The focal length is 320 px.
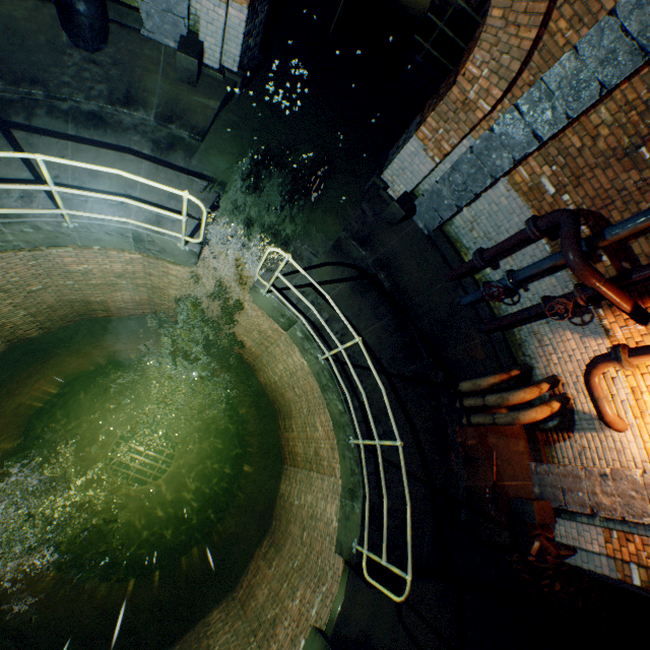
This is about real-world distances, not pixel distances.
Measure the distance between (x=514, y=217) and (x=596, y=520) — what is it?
4.97 metres

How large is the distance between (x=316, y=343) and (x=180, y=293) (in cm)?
385

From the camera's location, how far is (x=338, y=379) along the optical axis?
5379 mm

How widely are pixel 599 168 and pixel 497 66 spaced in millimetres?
1949

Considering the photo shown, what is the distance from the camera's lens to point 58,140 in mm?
4668

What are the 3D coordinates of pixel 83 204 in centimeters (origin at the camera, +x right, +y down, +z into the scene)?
(-338, -169, 456)

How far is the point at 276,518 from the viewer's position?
28.5 ft

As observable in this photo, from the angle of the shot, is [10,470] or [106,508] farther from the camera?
[106,508]

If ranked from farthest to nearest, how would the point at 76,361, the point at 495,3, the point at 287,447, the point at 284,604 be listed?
1. the point at 76,361
2. the point at 287,447
3. the point at 284,604
4. the point at 495,3

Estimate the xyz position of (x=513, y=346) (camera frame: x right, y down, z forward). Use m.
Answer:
(3.63, 0.42, 6.26)

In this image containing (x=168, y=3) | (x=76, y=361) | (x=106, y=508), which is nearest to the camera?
(x=168, y=3)

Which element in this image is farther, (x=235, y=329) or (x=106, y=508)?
(x=106, y=508)

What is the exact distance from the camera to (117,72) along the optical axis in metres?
5.17

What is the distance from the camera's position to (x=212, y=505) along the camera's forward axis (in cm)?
1329

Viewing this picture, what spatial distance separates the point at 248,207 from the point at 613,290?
18.6 ft

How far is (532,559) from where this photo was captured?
5.55 metres

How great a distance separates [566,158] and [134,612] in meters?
14.3

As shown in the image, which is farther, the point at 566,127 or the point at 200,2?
the point at 200,2

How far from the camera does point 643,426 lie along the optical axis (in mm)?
4656

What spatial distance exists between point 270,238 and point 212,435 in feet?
36.9

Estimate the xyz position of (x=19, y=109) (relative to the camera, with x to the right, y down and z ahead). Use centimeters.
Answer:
(-430, -304, 458)

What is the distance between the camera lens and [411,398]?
5863 millimetres

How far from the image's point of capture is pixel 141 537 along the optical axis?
40.3ft
